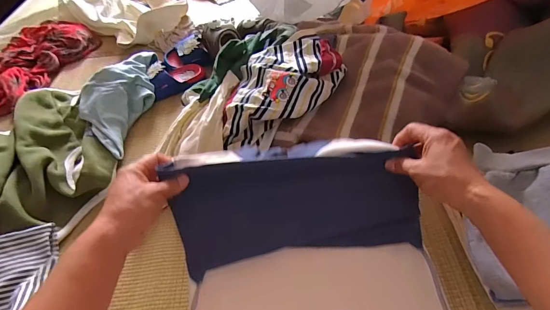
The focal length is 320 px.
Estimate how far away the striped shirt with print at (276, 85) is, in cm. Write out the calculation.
Edges: (223, 148), (338, 52)
Actual size ≈ 27.5 cm
Size in the image = √((338 − 223)² + (148 − 52)²) = 150 px
Depth = focal length × actual size ÷ size in the image = 320 × 27.5 ÷ 150 = 58.7 cm
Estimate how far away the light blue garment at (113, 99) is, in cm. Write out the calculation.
Edges: (154, 52), (102, 144)
Actual size ≈ 23.2 cm
Size in the image = √((154 − 102)² + (144 − 52)²) = 106 px
Depth = focal length × actual size ÷ size in the image = 320 × 23.2 ÷ 106 = 70.0 cm
